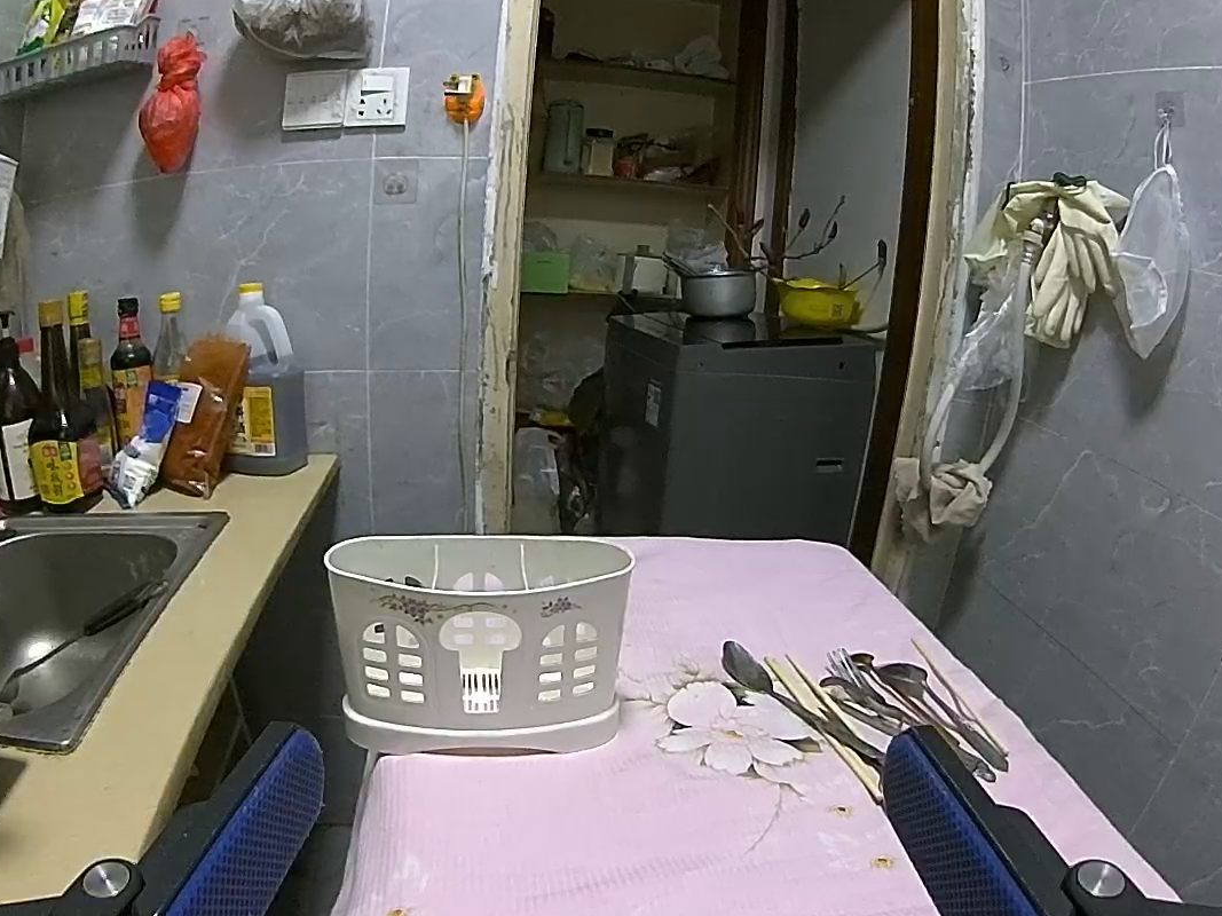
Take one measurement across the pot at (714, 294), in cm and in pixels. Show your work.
Physical span ≈ 18.7 cm
Opposite edges: (680, 293), (756, 293)
Span in pixels = 756 - 680 = 76 px
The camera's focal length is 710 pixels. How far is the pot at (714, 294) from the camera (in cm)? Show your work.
Distance from the camera = focal length × physical span / span in pixels = 710 × 18.7 / 76 = 174.7 cm
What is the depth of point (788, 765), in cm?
44.1
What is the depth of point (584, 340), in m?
2.219
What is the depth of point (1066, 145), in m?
0.809
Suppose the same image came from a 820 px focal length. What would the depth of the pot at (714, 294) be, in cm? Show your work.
Distance from the camera = focal length × physical span / span in pixels = 820 × 18.7 / 76 = 201.8 cm
